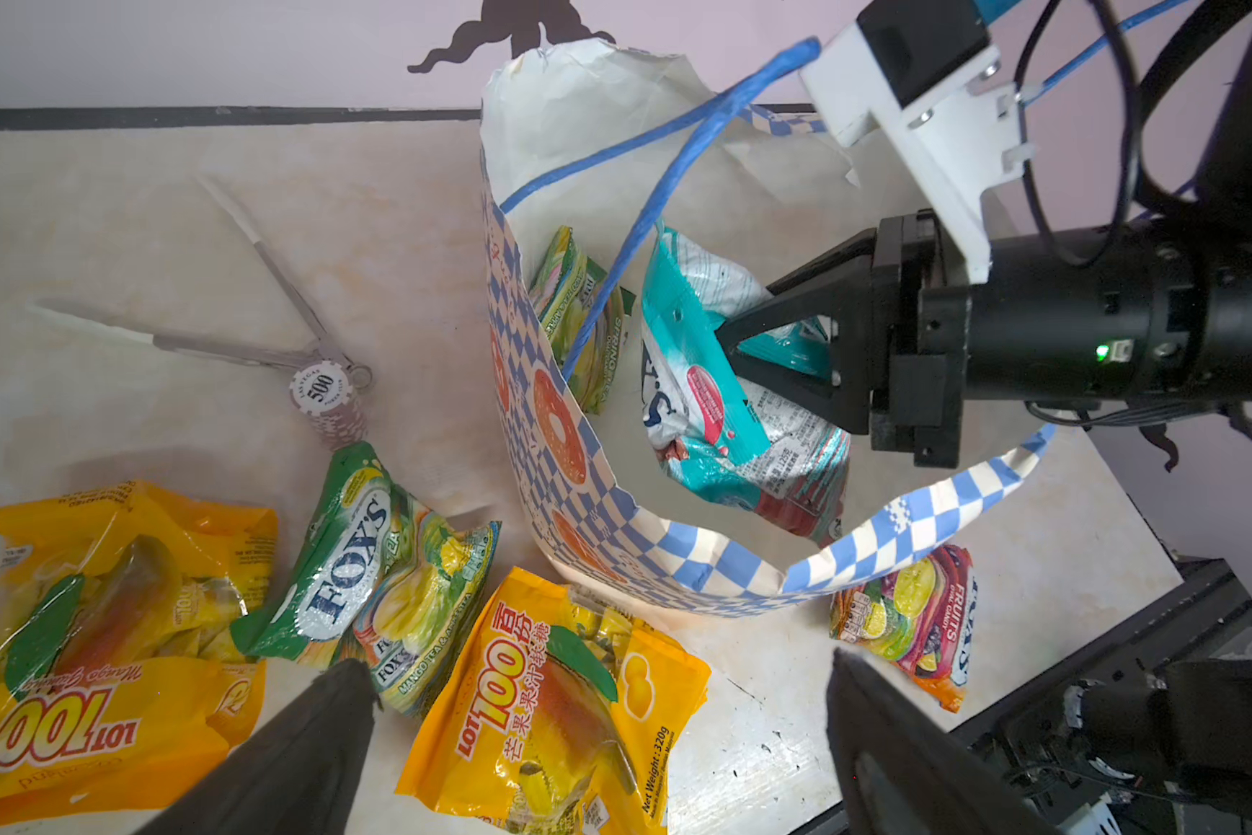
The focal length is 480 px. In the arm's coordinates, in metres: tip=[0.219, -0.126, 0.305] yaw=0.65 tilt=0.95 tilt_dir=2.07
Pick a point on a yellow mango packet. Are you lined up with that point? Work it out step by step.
Yellow mango packet: at (556, 718)
Going straight down, the gripper lands at: (516, 678)
Error right in the picture ≈ 0.023 m
Error up in the picture ≈ -0.020 m
Picture right, in the arm's axes = (cos(yaw), sin(yaw)) = (cos(0.65), sin(0.65)) = (0.796, 0.605)
Picture up, in the arm's axes = (-sin(yaw), cos(yaw)) = (-0.605, 0.796)
Move = error right × picture right + error up × picture up = 0.023 × (0.796, 0.605) + (-0.020) × (-0.605, 0.796) = (0.030, -0.002) m
New position = tip + move = (0.219, -0.126) + (0.030, -0.002) = (0.249, -0.128) m
Distance to move = √(0.030² + (-0.002)²) = 0.030 m
Lined up (within 0.02 m)? 0.030 ≥ 0.02, so no
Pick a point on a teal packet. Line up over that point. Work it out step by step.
Teal packet: at (704, 360)
Going straight down, the gripper lands at: (516, 678)
Error right in the picture ≈ 0.061 m
Error up in the picture ≈ 0.113 m
Picture right, in the arm's axes = (cos(yaw), sin(yaw)) = (cos(0.65), sin(0.65)) = (0.796, 0.605)
Picture up, in the arm's axes = (-sin(yaw), cos(yaw)) = (-0.605, 0.796)
Move = error right × picture right + error up × picture up = 0.061 × (0.796, 0.605) + 0.113 × (-0.605, 0.796) = (-0.020, 0.127) m
New position = tip + move = (0.219, -0.126) + (-0.020, 0.127) = (0.199, 0.001) m
Distance to move = √((-0.020)² + 0.127²) = 0.129 m
Lined up already (within 0.02 m)? 0.129 ≥ 0.02, so no
